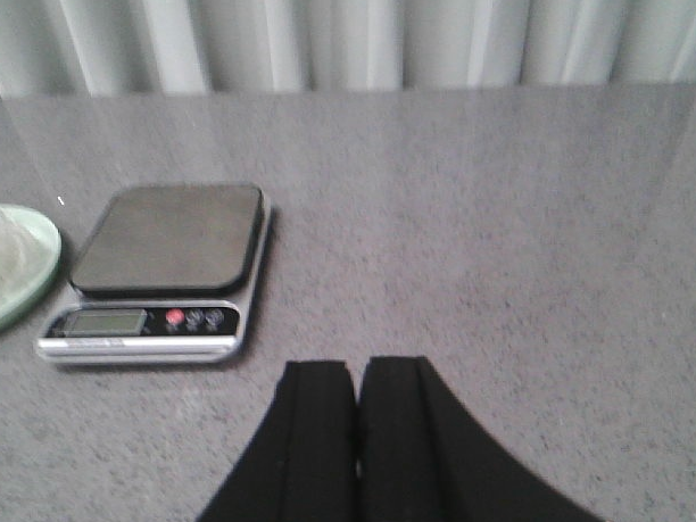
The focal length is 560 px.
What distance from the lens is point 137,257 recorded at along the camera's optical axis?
0.45 meters

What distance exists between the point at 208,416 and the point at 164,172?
33.0 cm

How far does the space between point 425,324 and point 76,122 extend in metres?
0.55

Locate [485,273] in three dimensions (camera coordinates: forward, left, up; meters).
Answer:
(0.473, -0.115, -0.010)

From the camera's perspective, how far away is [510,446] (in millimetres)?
355

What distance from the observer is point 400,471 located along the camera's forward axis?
80mm

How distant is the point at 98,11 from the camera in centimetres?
72.6

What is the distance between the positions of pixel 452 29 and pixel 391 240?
0.36m

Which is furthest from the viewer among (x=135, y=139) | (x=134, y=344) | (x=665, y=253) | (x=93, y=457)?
(x=135, y=139)

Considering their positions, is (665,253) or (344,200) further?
(344,200)

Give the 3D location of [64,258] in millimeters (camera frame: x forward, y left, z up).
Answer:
(503, 254, 2)

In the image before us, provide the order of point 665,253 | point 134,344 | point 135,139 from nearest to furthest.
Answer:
point 134,344
point 665,253
point 135,139

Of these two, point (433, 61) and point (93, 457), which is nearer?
point (93, 457)

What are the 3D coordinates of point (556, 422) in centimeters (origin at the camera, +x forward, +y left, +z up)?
(36.6, -13.4, -10.4)

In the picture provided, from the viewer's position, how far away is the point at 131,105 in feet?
2.47

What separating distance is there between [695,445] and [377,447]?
350mm

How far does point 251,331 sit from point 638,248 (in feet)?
1.11

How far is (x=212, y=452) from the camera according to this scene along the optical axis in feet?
1.17

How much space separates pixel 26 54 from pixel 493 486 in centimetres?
88.6

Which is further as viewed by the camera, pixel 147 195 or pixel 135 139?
pixel 135 139

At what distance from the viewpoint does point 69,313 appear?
0.42 meters

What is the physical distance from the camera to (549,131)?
2.148ft

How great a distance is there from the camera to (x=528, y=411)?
0.37 meters
